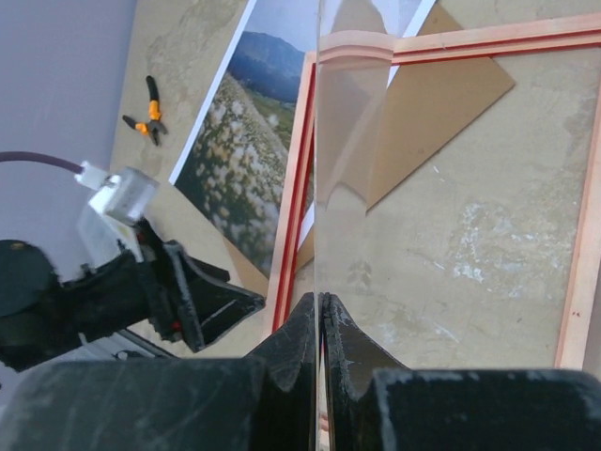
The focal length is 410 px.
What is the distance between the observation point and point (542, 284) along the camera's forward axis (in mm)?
343

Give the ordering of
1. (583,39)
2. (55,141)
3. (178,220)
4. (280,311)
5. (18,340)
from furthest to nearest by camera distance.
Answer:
(55,141) > (178,220) > (280,311) > (583,39) > (18,340)

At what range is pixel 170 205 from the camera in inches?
27.46

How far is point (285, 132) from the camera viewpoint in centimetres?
54.3

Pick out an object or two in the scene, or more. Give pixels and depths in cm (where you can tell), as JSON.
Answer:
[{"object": "purple cable", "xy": [16, 157]}, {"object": "small white plug", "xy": [121, 194], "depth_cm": 33.0}]

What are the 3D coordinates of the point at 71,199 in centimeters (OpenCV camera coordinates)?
(-43.9, -5.0, 81.2)

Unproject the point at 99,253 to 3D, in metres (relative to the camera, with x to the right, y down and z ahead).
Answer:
(-0.359, 0.050, 0.749)

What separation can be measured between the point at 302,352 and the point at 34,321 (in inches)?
10.63

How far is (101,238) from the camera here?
747mm

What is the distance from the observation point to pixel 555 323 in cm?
33.4

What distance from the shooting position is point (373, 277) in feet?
1.469

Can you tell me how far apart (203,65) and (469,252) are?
0.518 meters

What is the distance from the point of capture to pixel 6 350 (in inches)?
12.02

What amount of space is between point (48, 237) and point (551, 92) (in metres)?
0.836

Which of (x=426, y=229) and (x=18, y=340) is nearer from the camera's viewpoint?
(x=18, y=340)

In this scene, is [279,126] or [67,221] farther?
[67,221]

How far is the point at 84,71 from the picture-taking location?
79.5 cm

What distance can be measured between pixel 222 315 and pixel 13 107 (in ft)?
1.989
